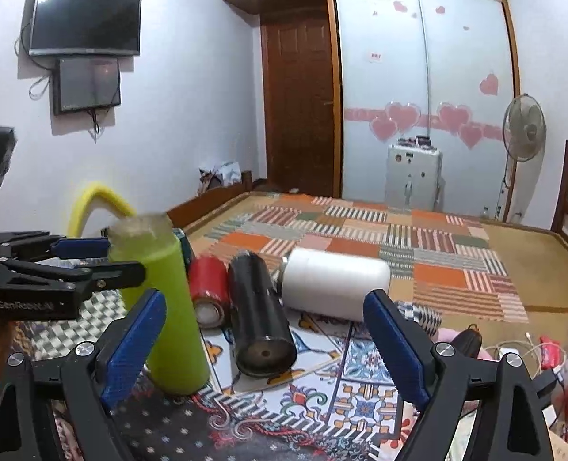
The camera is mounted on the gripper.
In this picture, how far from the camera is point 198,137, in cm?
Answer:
It's roughly 201.8 centimeters from the lens.
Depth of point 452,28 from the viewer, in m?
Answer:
I'd estimate 1.344 meters.
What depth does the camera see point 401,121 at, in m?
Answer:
1.856 meters.
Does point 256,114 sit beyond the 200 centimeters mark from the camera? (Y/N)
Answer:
Y.
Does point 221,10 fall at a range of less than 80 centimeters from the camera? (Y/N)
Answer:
N.
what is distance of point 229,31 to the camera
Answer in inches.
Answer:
82.3 inches.
